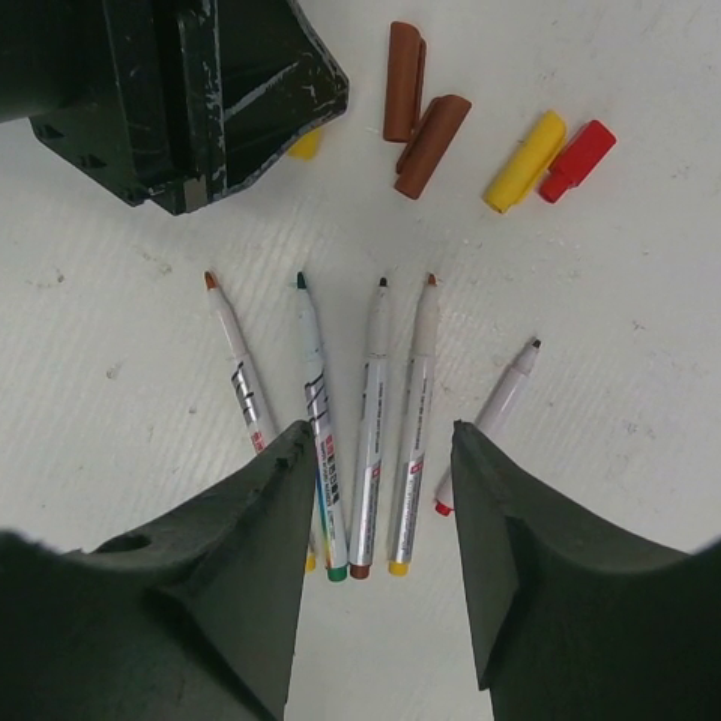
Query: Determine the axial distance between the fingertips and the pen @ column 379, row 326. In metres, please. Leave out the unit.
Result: 0.084
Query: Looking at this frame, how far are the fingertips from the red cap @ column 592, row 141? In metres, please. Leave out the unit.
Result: 0.153
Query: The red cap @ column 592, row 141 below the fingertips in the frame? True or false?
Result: False.
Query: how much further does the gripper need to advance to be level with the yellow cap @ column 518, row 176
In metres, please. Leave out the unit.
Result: 0.122
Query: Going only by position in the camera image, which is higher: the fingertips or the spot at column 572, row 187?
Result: The spot at column 572, row 187.
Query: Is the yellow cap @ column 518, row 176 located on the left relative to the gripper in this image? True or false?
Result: False.
